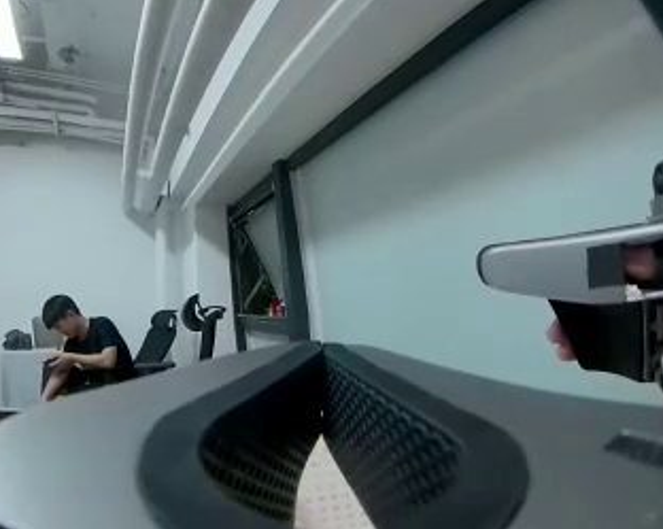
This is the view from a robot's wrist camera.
[request] Is the surface at (377, 232) nearer the camera than the surface at (83, 20), or is it the reverse? Reply in plain English.
[reply] Closer: the surface at (377, 232)
[request] What is the distance between the camera and the surface at (56, 349)? Reply in plain English.
[reply] Roughly 229 centimeters from the viewpoint.
[request] Give me the direct distance from the surface at (341, 190) to the surface at (377, 232). Reply in plain English.
[reply] The distance is about 31 centimeters.
[request] is the surface at (341, 190) further away than 64 centimeters from cam
Yes or no?
[reply] Yes
[request] i need the depth for the surface at (551, 281)
Reply in plain English.
[reply] Around 14 centimeters.
[request] Distance of the surface at (247, 328) from the lens? Reply in plain English.
[reply] 240 centimeters from the camera.
[request] Judging from the image, how far is the surface at (83, 20) from the surface at (551, 281)? Reply in plain English.
[reply] Just about 317 centimeters.
[request] Give me the depth of the surface at (30, 164). Reply in plain English.
[reply] Estimated at 235 centimeters.
